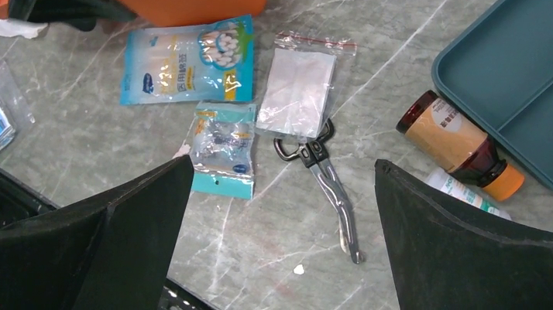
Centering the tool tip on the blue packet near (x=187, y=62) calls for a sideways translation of 113 mm to the left.
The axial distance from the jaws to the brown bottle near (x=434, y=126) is 89 mm.
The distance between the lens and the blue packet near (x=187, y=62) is 376 mm.
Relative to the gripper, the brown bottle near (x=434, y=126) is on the right.
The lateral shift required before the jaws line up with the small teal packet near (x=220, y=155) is 71 mm to the left.
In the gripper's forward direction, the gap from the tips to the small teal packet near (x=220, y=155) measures 119 mm.
